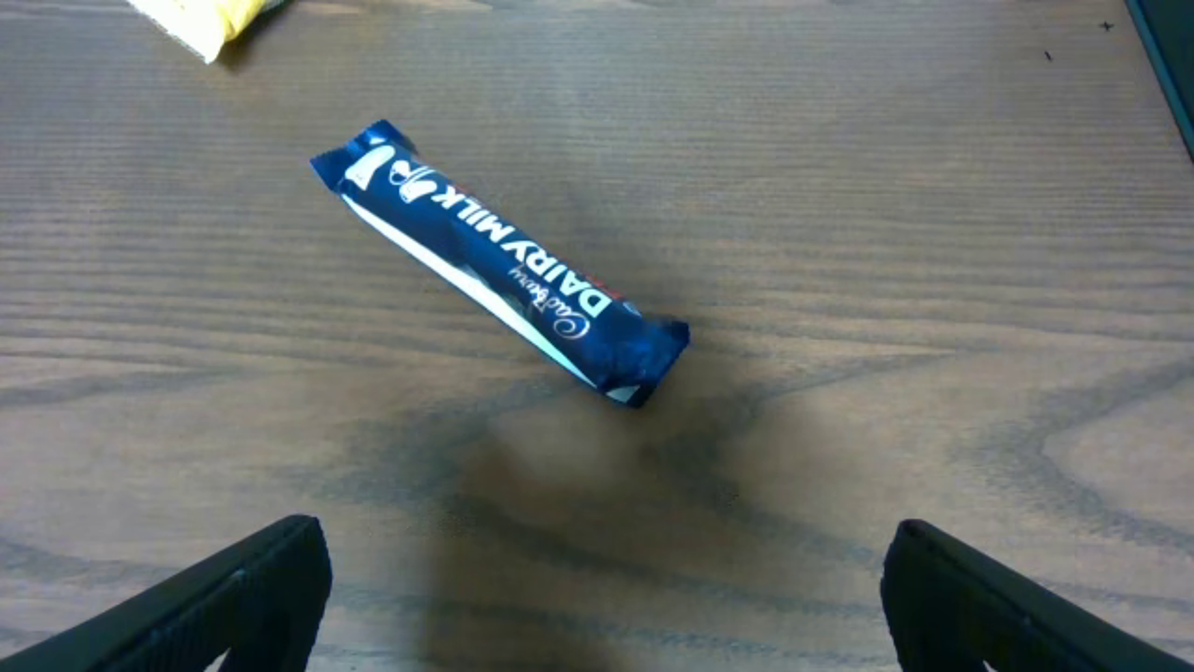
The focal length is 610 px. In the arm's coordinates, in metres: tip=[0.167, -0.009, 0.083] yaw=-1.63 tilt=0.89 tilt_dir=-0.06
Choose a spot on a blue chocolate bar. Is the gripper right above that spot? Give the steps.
Blue chocolate bar: at (616, 346)
Where the gripper would land: (596, 583)
Error right in the image ≈ 0.006 m
Error up in the image ≈ 0.068 m
Image right, in the arm's axes = (cos(yaw), sin(yaw)) = (cos(-1.63), sin(-1.63)) = (-0.059, -0.998)
Image up, in the arm's axes = (-sin(yaw), cos(yaw)) = (0.998, -0.059)
Move = error right × image right + error up × image up = 0.006 × (-0.059, -0.998) + 0.068 × (0.998, -0.059) = (0.068, -0.010) m
Goal = tip + move = (0.167, -0.009) + (0.068, -0.010) = (0.235, -0.019) m
Distance to move = √(0.068² + (-0.010)²) = 0.069 m
Lined up (within 0.02 m)? 0.069 ≥ 0.02, so no
